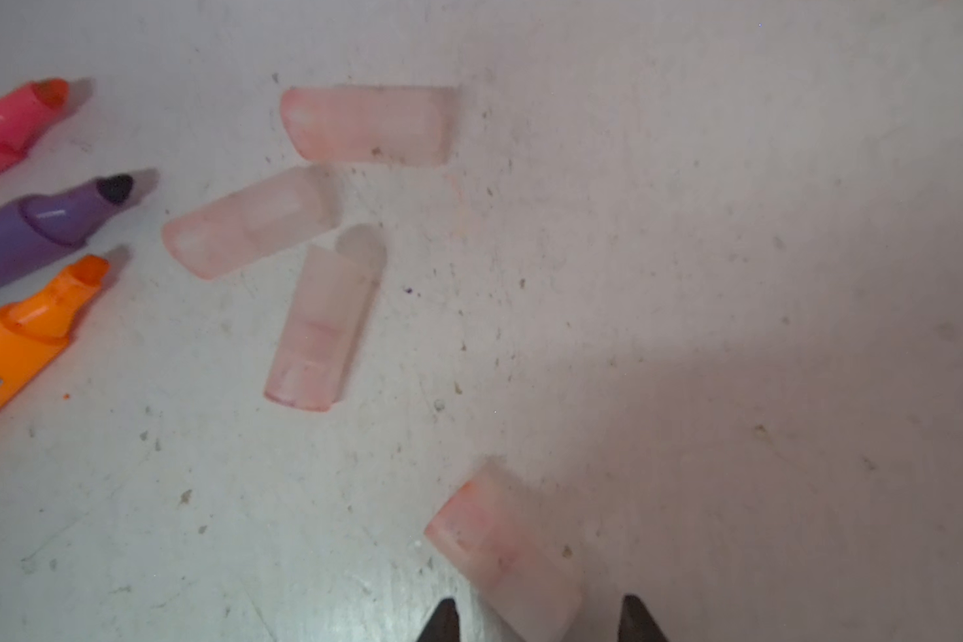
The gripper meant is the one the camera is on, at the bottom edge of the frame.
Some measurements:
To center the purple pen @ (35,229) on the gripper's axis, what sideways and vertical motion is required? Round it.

13 centimetres left / 7 centimetres up

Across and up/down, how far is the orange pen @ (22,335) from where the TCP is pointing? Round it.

13 centimetres left / 4 centimetres up

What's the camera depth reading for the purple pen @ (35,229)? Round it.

roughly 11 centimetres

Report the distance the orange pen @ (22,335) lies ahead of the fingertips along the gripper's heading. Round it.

roughly 5 centimetres

